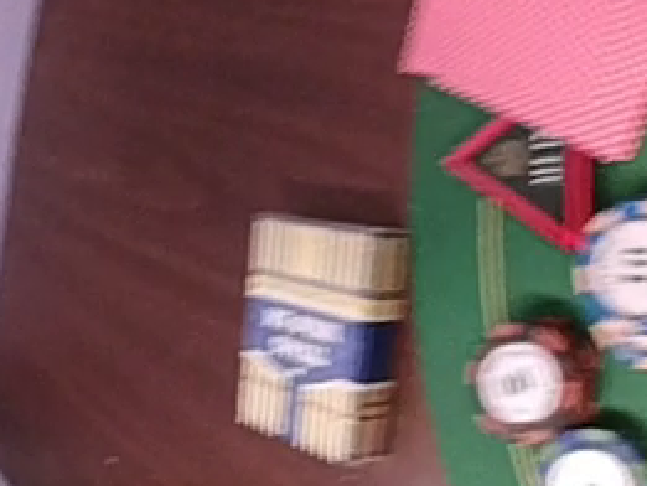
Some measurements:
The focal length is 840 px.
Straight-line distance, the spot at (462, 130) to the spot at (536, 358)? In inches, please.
3.5 in.

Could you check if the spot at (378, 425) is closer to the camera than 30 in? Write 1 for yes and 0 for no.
1

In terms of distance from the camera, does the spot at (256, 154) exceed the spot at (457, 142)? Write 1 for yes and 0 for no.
1

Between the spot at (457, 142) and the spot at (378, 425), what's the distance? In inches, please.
4.4 in.

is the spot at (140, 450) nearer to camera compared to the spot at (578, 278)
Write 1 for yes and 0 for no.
0

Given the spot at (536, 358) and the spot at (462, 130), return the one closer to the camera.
The spot at (536, 358).

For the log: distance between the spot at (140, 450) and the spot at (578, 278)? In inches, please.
11.6 in.

